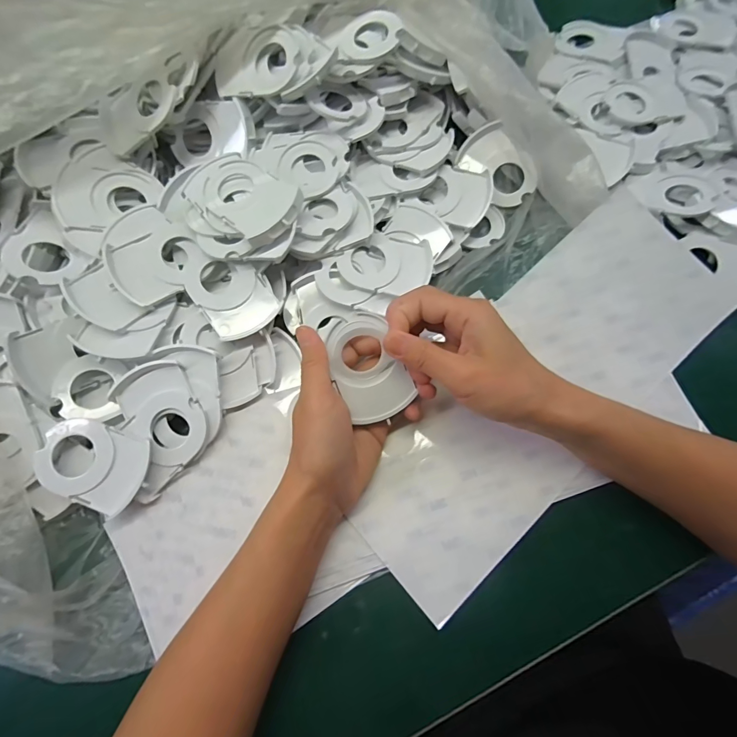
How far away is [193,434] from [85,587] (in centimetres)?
12.7

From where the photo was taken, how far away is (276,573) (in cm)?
23.4

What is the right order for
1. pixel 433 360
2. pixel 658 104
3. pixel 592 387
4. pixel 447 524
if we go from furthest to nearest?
pixel 658 104 > pixel 592 387 > pixel 447 524 > pixel 433 360

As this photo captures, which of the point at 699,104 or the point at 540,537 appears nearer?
the point at 540,537

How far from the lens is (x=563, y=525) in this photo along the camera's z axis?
0.970 ft

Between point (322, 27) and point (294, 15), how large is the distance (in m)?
0.031

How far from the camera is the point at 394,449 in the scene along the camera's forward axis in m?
0.304

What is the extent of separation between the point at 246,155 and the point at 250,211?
2.86 inches

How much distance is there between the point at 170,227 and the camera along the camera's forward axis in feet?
1.052

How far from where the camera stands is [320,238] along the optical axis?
1.065ft

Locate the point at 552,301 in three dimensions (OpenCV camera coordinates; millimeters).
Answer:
(154, -56, 329)

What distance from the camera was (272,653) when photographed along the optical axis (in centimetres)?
24.0

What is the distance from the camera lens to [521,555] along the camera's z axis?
11.62 inches

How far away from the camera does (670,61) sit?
1.359 ft

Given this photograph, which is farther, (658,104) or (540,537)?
(658,104)

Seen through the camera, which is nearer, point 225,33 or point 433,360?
point 433,360

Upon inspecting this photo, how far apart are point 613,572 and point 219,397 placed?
0.312 m

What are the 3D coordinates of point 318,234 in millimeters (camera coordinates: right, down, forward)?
(-41, -109, 322)

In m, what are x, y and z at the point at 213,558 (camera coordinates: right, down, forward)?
(-0.111, 0.137, 0.284)

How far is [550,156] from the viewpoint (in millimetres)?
337

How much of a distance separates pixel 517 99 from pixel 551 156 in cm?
5.4

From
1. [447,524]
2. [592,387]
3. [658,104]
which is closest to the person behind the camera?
[447,524]

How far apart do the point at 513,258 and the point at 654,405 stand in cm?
16.5
